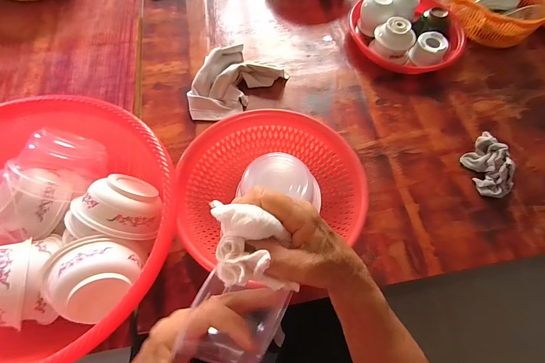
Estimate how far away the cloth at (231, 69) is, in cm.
55.6
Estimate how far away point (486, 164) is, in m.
0.493
